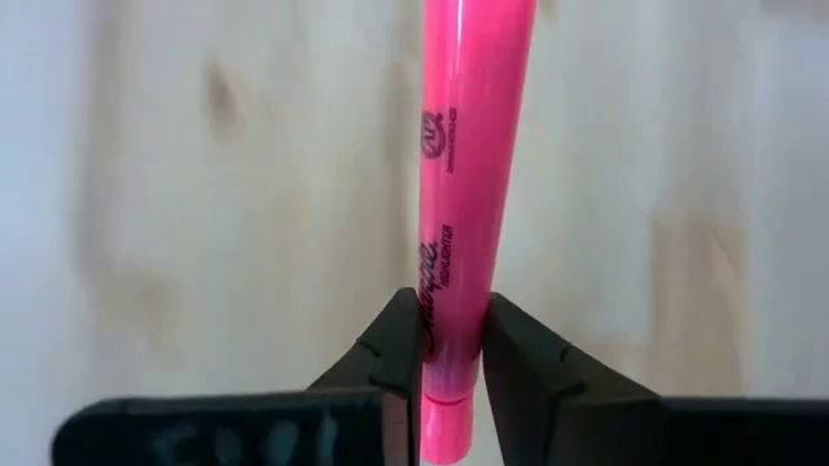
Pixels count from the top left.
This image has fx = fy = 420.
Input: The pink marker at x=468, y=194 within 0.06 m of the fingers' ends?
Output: Yes.
